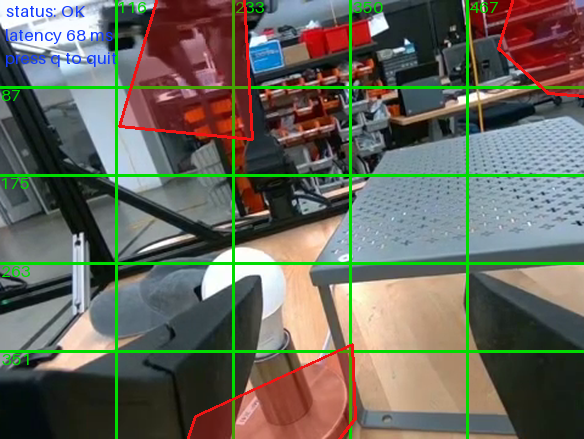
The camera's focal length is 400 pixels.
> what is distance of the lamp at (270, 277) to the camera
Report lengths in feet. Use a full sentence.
The lamp at (270, 277) has a depth from the camera of 0.9 ft.
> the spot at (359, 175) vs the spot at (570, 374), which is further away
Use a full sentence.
Comparing how far the spot at (359, 175) and the spot at (570, 374) are from the camera, the farther is the spot at (359, 175).
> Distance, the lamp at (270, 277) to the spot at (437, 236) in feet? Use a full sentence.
The real-world distance between the lamp at (270, 277) and the spot at (437, 236) is approximately 0.4 ft.
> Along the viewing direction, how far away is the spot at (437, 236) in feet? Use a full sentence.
Relative to the camera, the spot at (437, 236) sits at a depth of 0.8 ft.
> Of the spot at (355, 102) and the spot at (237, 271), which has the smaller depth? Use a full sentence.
Of the spot at (355, 102) and the spot at (237, 271), nearest the camera position is the spot at (237, 271).
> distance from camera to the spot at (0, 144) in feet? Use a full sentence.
The estimated depth of the spot at (0, 144) from the camera is 17.9 ft.
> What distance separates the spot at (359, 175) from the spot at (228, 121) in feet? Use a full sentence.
Between the spot at (359, 175) and the spot at (228, 121), the distance is 3.3 ft.
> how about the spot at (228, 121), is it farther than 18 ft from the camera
no
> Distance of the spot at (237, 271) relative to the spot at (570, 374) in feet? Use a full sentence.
The distance of the spot at (570, 374) from the spot at (237, 271) is about 0.7 ft.
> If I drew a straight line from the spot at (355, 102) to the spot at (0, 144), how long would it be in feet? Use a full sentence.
The direct distance between the spot at (355, 102) and the spot at (0, 144) works out to 17.2 ft.
